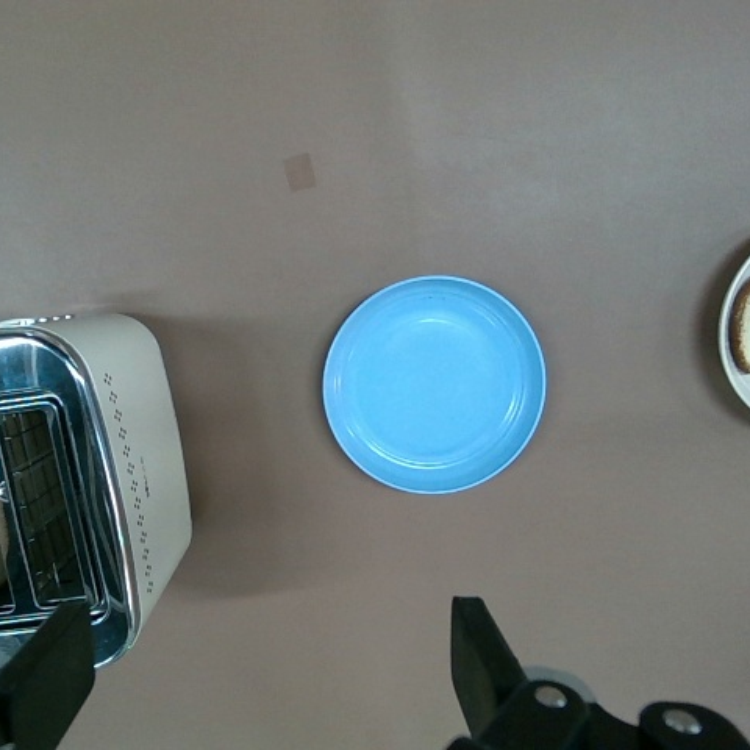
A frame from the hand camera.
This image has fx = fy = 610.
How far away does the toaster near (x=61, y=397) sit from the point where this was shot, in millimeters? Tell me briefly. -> Close to 391 mm.
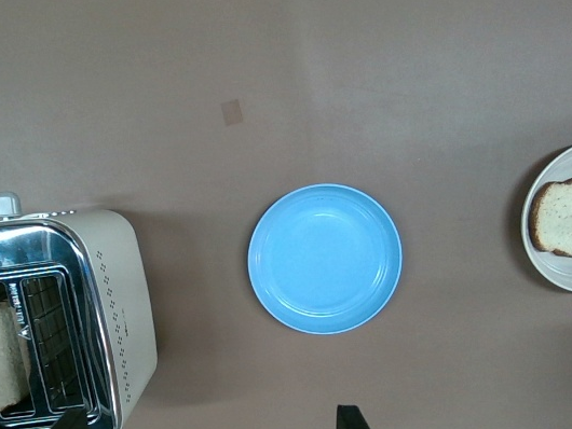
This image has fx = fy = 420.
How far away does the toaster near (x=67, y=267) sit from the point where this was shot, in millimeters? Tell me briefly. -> Close to 390 mm.
